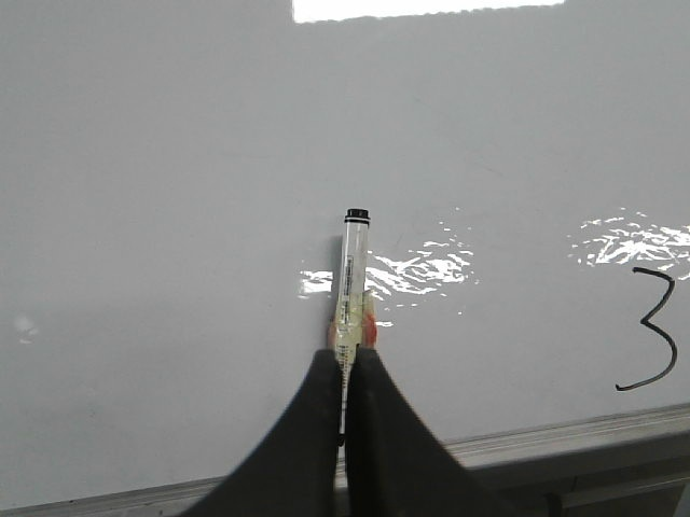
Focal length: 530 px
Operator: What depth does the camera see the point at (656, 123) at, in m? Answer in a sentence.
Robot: It's about 0.369m away.
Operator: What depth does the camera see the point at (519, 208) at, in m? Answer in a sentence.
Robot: It's about 0.356m away.
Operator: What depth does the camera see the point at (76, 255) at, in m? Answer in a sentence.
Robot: It's about 0.316m away.
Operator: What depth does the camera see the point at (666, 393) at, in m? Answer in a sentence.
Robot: It's about 0.357m away.
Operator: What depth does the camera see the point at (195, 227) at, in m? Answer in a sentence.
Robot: It's about 0.327m away.
